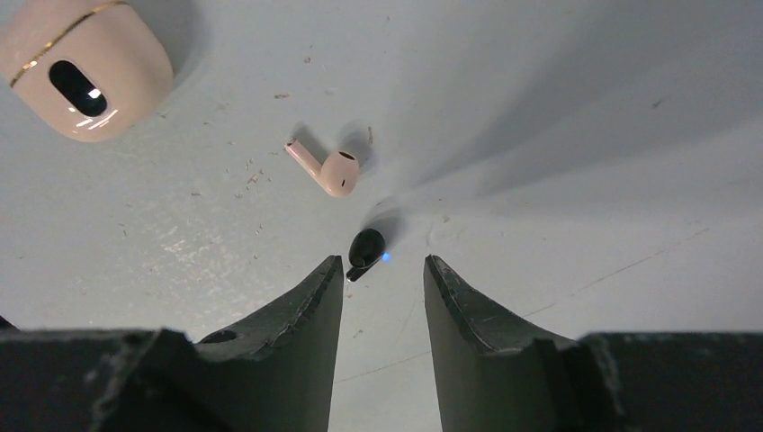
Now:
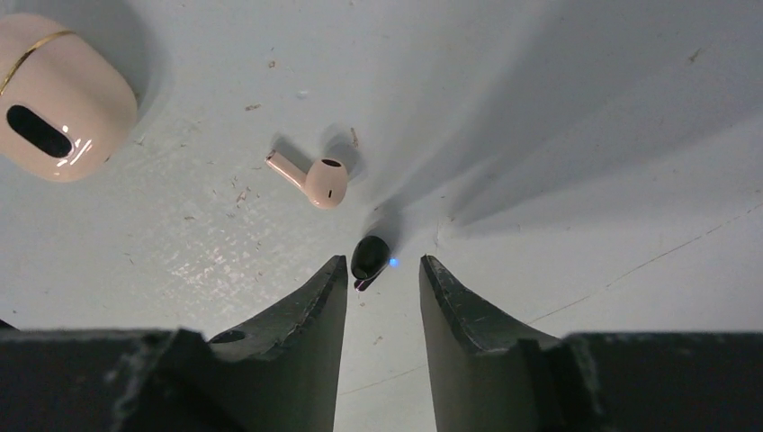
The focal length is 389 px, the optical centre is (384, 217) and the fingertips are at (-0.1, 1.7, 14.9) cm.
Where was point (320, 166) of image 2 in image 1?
[337, 157]
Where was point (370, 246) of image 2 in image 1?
[369, 238]
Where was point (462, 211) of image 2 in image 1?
[456, 212]
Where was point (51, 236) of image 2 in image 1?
[44, 197]
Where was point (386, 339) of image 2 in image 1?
[366, 333]
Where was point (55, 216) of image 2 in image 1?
[54, 177]
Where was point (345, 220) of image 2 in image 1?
[349, 211]
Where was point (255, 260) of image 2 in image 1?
[252, 243]
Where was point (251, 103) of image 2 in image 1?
[280, 93]
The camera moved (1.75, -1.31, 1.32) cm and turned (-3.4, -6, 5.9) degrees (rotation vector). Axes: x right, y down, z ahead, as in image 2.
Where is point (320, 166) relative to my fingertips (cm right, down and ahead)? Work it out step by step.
Match in image 1: (337, 157)
Lens distortion: small
Without the rotation = (337, 157) rotated by (3.4, 6, -5.9) degrees = (371, 137)
Parallax in x = 371 − 320 = 51 px
Pixels from centre = 371 − 384 = -13 px
Depth = (focal length × move right − pixels from centre × move ahead) / parallax = (389 × 1.75 − (-13) × 1.32) / 51 = (680.75 − (-17.16)) / 51 = 697.91 / 51 = 13.7 cm
Right of the camera = (x − centre x) × depth / focal length = (320 − 384) × 13.7 / 389 = -2.3 cm
Down from the camera = (y − centre y) × depth / focal length = (166 − 217) × 13.7 / 389 = -1.8 cm
Offset = (right, down, depth) − fingertips = (-2.3, -1.8, 13.7) − (-0.1, 1.7, 14.9) = (-2.2, -3.5, -1.2) cm
Would the fingertips close on that exact spot? no
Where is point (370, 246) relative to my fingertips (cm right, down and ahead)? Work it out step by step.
Match in image 1: (369, 238)
Lens distortion: small
Without the rotation = (369, 238) rotated by (3.4, 6, -5.9) degrees = (411, 214)
Parallax in x = 411 − 370 = 41 px
Pixels from centre = 411 − 384 = 27 px
Depth = (focal length × move right − pixels from centre × move ahead) / parallax = (389 × 1.75 − 27 × 1.32) / 41 = (680.75 − 35.64) / 41 = 645.11 / 41 = 15.7 cm
Right of the camera = (x − centre x) × depth / focal length = (370 − 384) × 15.7 / 389 = -0.6 cm
Down from the camera = (y − centre y) × depth / focal length = (246 − 217) × 15.7 / 389 = 1.2 cm
Offset = (right, down, depth) − fingertips = (-0.6, 1.2, 15.7) − (-0.1, 1.7, 14.9) = (-0.5, -0.5, 0.8) cm
Would the fingertips close on that exact spot? maybe
